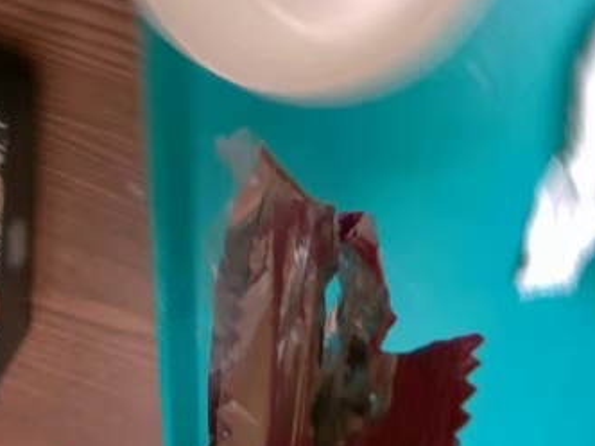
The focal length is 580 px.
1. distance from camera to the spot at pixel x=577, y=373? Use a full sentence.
The spot at pixel x=577, y=373 lies at roughly 0.281 meters from the camera.
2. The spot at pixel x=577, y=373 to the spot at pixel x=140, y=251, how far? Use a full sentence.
Taking depth into account, the spot at pixel x=577, y=373 and the spot at pixel x=140, y=251 are 0.221 meters apart.
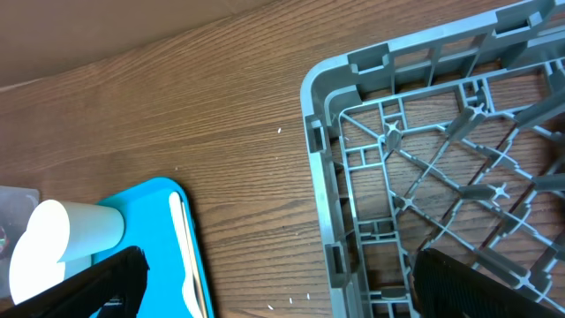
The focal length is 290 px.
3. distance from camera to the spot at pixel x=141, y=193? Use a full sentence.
The spot at pixel x=141, y=193 lies at roughly 0.388 meters from the camera.
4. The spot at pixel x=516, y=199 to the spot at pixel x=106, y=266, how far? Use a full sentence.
Taking depth into account, the spot at pixel x=516, y=199 and the spot at pixel x=106, y=266 are 0.298 meters apart.
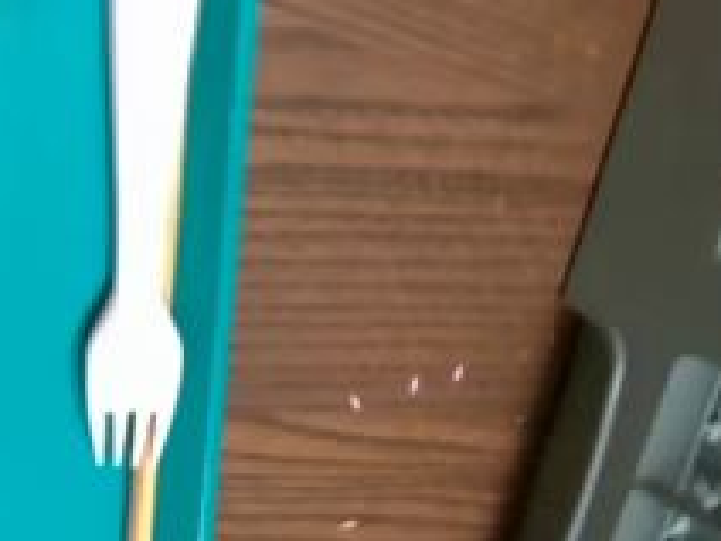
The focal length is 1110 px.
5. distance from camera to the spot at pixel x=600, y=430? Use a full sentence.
The spot at pixel x=600, y=430 lies at roughly 0.403 meters from the camera.
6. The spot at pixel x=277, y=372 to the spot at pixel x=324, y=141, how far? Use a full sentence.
Taking depth into account, the spot at pixel x=277, y=372 and the spot at pixel x=324, y=141 are 0.075 meters apart.
